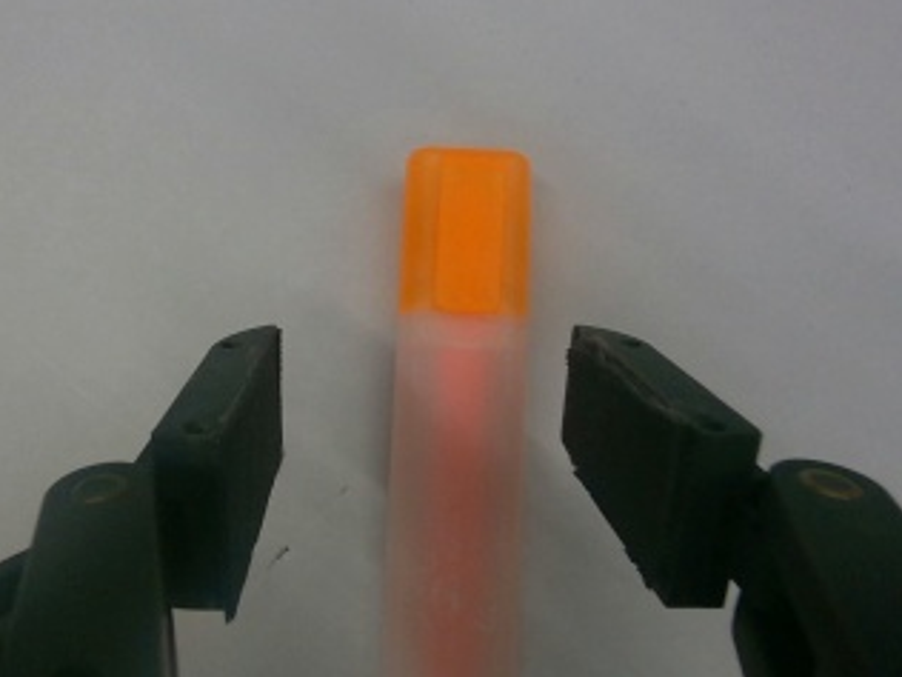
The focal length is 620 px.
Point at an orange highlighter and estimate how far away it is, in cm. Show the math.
Location: (452, 615)
Edge pixels: (395, 413), (520, 416)
Size in the image = sqrt((520 - 395)^2 + (416 - 413)^2) = 125 px
Actual size: about 2.5 cm
Depth = focal length * actual size / size in the image = 620 * 2.5 / 125 = 12.4 cm
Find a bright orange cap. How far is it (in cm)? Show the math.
Location: (466, 244)
Edge pixels: (402, 229), (525, 233)
Size in the image = sqrt((525 - 402)^2 + (233 - 229)^2) = 123 px
Actual size: about 2.5 cm
Depth = focal length * actual size / size in the image = 620 * 2.5 / 123 = 12.6 cm
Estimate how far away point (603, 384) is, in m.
0.09
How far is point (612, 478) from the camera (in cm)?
8.7
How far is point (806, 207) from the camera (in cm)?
13.7
